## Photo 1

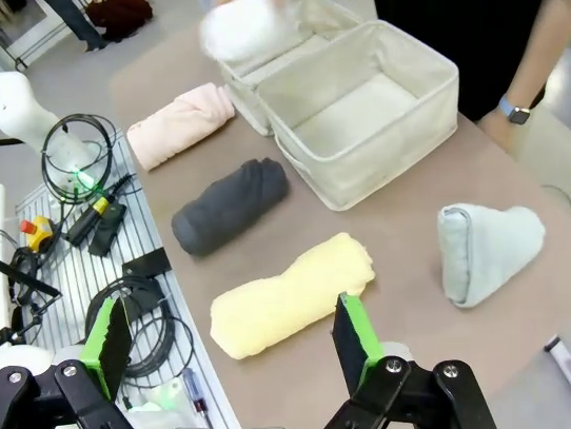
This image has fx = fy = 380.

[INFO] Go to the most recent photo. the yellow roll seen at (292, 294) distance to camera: 0.49 meters
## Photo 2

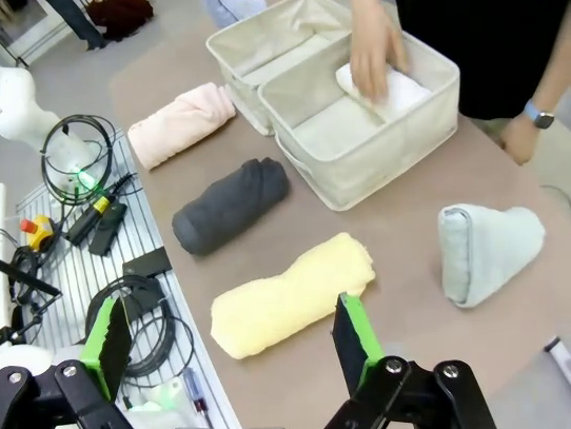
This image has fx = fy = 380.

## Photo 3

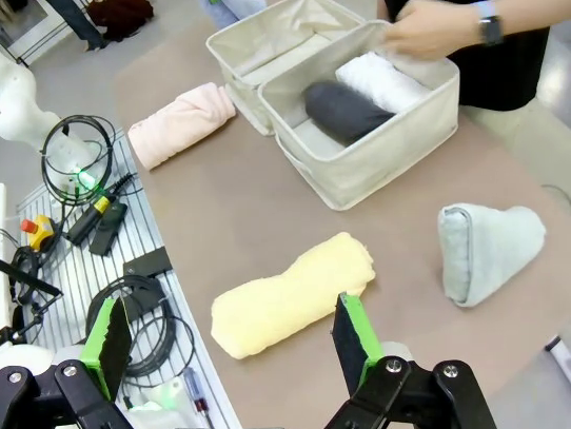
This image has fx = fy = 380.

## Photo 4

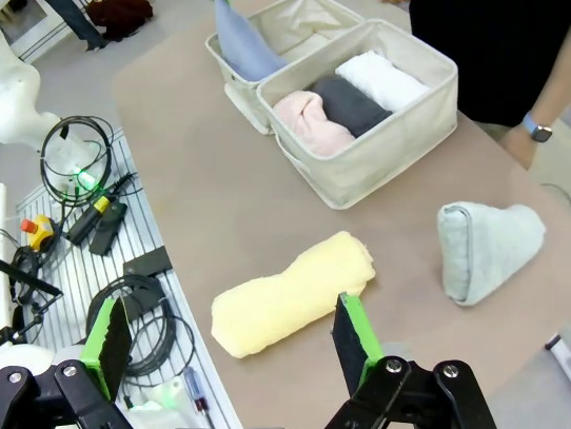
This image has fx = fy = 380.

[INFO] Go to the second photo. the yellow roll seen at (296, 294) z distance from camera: 0.49 meters
